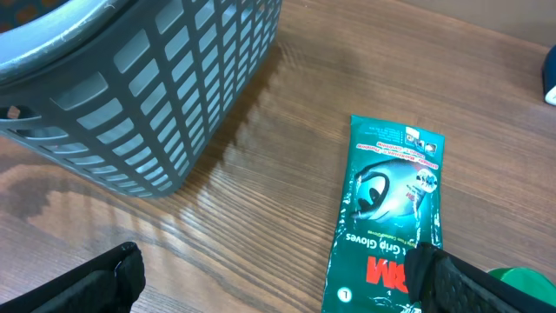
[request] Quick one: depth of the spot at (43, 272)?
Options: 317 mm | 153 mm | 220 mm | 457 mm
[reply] 317 mm
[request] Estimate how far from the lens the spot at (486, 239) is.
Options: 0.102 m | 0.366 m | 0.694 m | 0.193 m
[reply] 0.366 m
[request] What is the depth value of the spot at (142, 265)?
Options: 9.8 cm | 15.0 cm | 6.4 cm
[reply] 9.8 cm
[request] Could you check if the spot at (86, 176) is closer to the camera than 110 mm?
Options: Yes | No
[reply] No
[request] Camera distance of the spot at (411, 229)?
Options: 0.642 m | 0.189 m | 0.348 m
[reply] 0.348 m
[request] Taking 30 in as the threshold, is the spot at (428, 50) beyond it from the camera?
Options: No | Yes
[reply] No
